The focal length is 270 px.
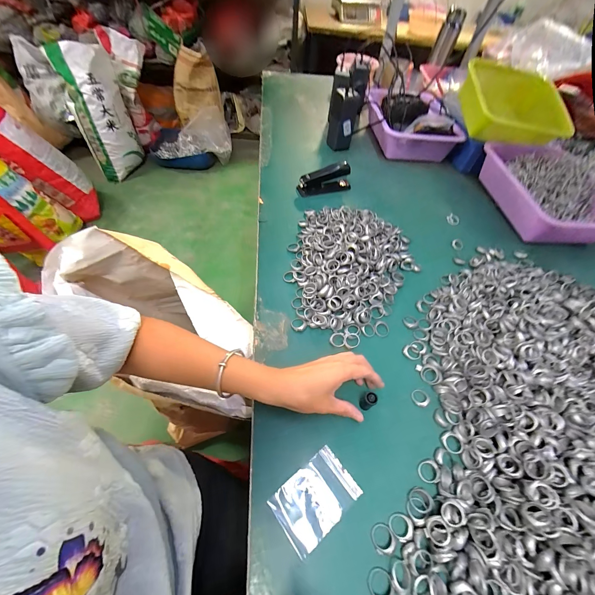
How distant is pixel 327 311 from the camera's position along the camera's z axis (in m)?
0.414

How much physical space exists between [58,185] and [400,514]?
80.07 inches

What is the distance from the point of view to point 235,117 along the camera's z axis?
217.2 centimetres

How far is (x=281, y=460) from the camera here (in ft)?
1.019

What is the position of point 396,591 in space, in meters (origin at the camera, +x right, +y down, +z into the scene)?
(0.090, 0.267, 0.252)

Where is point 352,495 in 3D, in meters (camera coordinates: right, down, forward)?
(0.059, 0.213, 0.297)

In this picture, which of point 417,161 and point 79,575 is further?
point 417,161

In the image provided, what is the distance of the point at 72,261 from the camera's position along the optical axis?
0.509m

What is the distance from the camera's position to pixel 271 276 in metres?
0.473

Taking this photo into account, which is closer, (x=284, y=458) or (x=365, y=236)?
(x=284, y=458)

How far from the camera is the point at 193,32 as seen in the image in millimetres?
1616

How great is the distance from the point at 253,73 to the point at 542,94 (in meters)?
1.880

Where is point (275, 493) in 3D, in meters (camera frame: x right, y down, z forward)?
(-0.023, 0.207, 0.292)

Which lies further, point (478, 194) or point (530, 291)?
point (478, 194)

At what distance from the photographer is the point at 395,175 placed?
78.7 cm

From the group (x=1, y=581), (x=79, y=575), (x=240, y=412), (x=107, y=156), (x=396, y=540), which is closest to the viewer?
(x=1, y=581)

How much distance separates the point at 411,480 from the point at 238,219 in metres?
1.635

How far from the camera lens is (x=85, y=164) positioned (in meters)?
1.872

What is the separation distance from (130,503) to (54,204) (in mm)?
1683

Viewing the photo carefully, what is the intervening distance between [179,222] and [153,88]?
4.111 ft

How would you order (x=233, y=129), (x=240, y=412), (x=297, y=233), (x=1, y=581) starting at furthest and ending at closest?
(x=233, y=129) > (x=297, y=233) > (x=240, y=412) > (x=1, y=581)

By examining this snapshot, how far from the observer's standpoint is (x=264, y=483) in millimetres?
296

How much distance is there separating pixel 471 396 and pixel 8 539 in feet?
1.418
